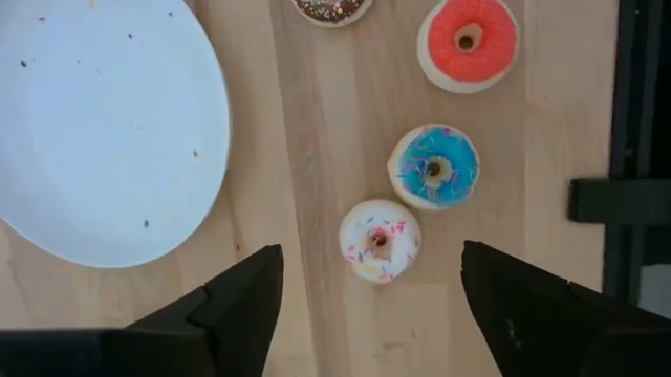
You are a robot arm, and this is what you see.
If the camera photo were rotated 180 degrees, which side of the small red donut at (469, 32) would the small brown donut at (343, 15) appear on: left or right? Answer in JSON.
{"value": "right"}
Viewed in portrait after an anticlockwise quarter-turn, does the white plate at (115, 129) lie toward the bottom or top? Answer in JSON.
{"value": "bottom"}
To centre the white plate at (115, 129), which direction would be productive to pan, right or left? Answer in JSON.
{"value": "left"}
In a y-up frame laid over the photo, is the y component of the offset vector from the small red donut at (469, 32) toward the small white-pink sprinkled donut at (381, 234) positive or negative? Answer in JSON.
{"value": "negative"}
